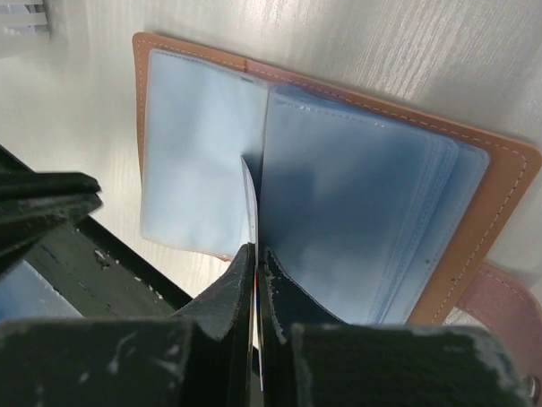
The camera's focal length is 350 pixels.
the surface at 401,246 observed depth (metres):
0.127
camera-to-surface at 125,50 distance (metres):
0.168
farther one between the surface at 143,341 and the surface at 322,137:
surface at 322,137
